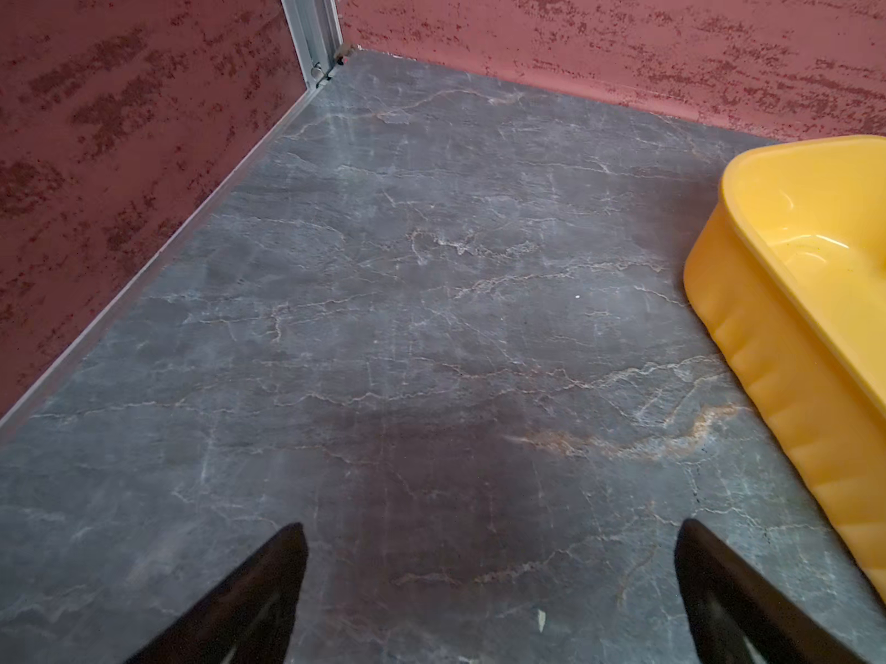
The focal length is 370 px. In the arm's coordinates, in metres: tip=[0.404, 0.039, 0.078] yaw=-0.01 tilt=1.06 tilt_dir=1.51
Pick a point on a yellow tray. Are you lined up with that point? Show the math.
Yellow tray: at (854, 278)
Where the gripper would land, going straight down: (473, 566)
Gap right in the picture ~ 0.247 m
Gap up in the picture ~ 0.148 m
Picture right, in the arm's axes = (cos(yaw), sin(yaw)) = (cos(-0.01), sin(-0.01)) = (1.000, -0.010)
Picture up, in the arm's axes = (-sin(yaw), cos(yaw)) = (0.010, 1.000)
Move = gap right * picture right + gap up * picture up = 0.247 * (1.000, -0.010) + 0.148 * (0.010, 1.000) = (0.248, 0.146) m
Target = tip + move = (0.404, 0.039) + (0.248, 0.146) = (0.652, 0.185) m
Length of the move = sqrt(0.248**2 + 0.146**2) = 0.288 m
Lined up (within 0.02 m)? 0.288 >= 0.02, so no
